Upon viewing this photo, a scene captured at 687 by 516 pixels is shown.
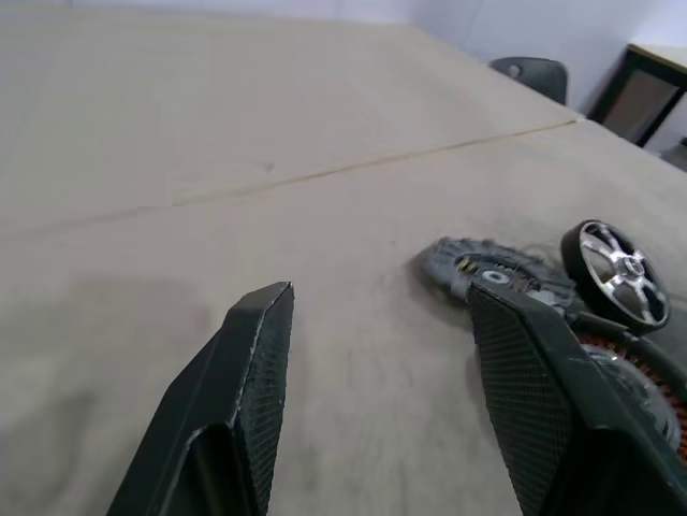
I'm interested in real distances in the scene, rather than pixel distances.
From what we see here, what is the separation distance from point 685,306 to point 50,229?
0.406 meters

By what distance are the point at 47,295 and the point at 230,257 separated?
83 millimetres

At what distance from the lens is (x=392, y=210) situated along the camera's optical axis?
0.295 m

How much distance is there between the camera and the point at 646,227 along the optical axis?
0.382 metres

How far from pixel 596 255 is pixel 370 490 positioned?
0.213 metres

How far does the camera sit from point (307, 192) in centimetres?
28.6

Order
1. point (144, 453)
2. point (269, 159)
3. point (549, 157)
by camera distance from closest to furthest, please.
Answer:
point (144, 453) < point (269, 159) < point (549, 157)

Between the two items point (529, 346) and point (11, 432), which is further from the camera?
point (11, 432)

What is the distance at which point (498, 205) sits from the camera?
337 millimetres

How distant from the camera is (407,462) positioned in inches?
6.42

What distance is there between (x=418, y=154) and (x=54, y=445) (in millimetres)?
324

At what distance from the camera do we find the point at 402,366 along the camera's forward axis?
19.8 centimetres

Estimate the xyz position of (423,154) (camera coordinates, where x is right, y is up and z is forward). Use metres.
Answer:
(0.071, 0.094, 0.376)

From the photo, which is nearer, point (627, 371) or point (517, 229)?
point (627, 371)

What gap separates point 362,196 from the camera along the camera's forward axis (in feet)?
0.980

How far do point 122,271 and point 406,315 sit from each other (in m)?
0.142

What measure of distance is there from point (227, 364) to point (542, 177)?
0.411m

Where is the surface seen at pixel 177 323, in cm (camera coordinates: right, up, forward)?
(-7.3, -2.8, 18.6)

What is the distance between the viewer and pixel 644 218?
396 millimetres

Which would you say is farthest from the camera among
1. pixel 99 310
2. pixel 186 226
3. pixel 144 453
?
pixel 186 226

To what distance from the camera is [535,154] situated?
0.452m

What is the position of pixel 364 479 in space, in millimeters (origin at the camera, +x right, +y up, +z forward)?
(7, -81, 154)

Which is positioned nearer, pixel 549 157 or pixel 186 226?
pixel 186 226
